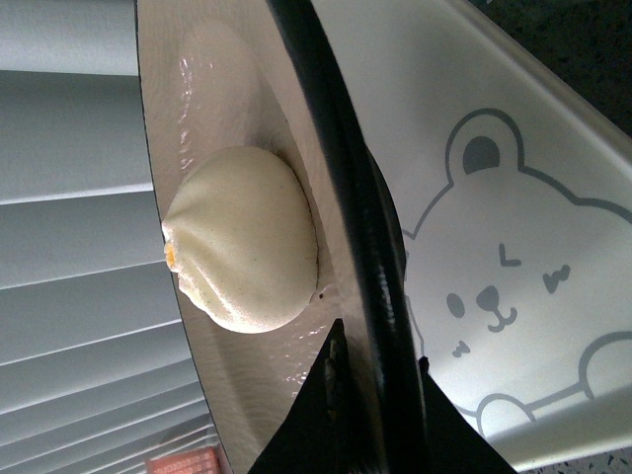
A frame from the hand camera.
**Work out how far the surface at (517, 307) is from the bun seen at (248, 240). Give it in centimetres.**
8.9

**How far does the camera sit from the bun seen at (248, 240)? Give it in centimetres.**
11.8

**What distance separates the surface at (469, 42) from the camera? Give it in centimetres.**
12.7

